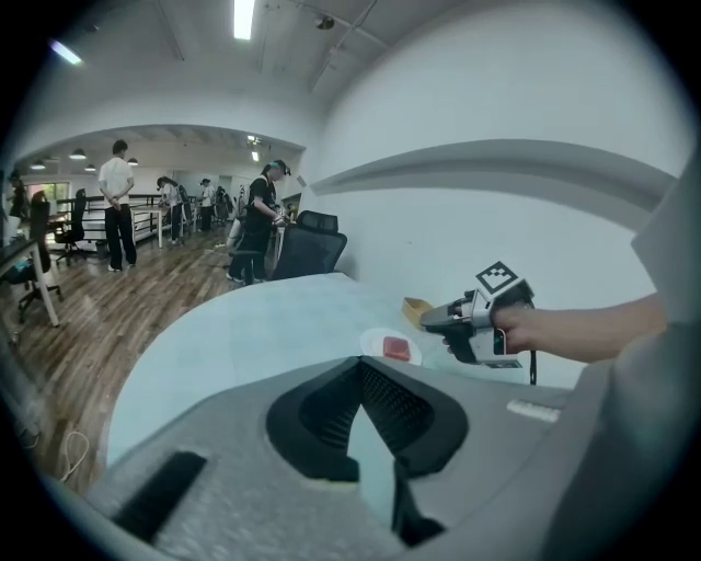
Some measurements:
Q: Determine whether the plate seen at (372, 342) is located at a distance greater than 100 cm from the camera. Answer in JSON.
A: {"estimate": false}
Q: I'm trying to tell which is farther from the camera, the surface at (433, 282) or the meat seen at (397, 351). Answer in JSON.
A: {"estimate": "surface at (433, 282)"}
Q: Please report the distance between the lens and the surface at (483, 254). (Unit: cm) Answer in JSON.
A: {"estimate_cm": 61.8}
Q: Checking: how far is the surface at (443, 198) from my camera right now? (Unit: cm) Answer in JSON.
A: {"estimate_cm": 78.1}
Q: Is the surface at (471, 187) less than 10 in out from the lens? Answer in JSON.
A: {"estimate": false}
